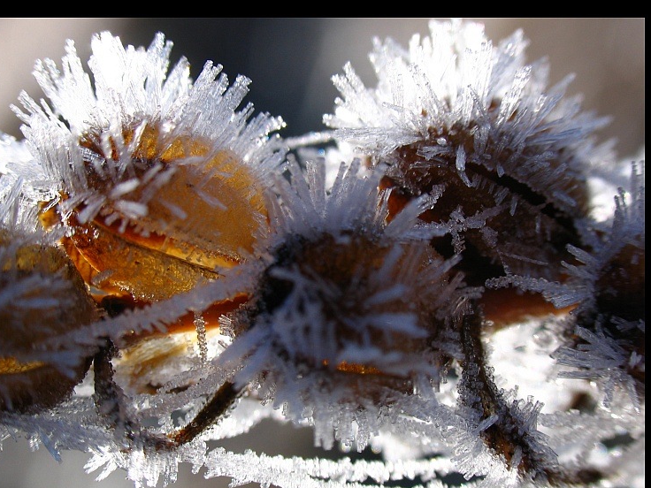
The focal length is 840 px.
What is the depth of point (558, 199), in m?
0.040
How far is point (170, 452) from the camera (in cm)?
3.7
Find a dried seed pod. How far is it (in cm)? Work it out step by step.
Pixel: (476, 145)
Endpoints: (375, 49), (579, 243)
Span in pixels = sqrt((579 - 375)^2 + (243 - 49)^2) = 282 px
Real span: about 1.3 cm
Depth = focal length * real span / span in pixels = 840 * 1.3 / 282 = 3.9 cm
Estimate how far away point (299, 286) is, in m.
0.033
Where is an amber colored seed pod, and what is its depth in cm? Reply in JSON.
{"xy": [170, 219], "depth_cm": 3.5}
